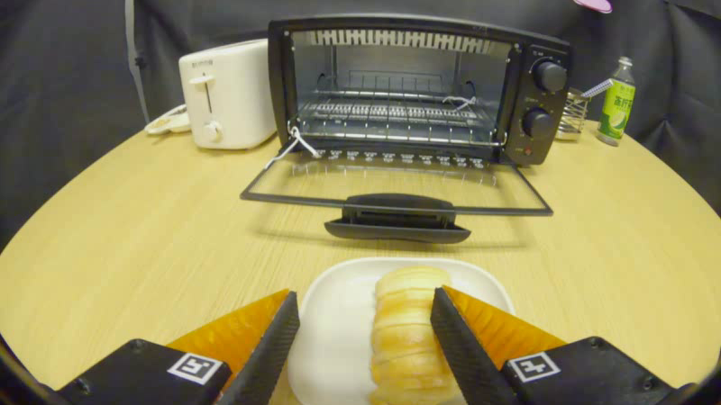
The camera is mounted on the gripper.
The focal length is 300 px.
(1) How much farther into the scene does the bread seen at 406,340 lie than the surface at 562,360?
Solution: 0.071 m
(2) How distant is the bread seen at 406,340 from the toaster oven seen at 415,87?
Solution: 0.469 m
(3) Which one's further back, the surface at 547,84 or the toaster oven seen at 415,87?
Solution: the toaster oven seen at 415,87
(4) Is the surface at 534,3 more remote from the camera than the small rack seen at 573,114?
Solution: yes
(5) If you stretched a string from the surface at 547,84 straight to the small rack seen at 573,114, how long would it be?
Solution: 0.238 m
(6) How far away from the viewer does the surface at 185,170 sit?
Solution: 0.337 m
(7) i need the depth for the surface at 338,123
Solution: 0.360 m
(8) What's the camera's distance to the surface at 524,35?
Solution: 0.215 m
